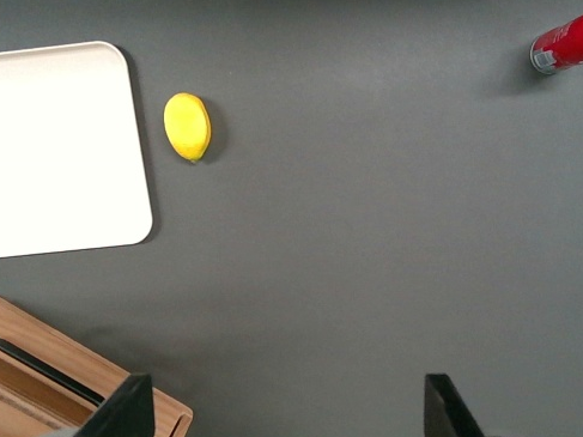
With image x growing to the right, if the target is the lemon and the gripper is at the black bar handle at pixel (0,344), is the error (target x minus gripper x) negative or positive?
Positive
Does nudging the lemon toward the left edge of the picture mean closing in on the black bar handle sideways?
Yes
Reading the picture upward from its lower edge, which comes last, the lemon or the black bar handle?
The lemon
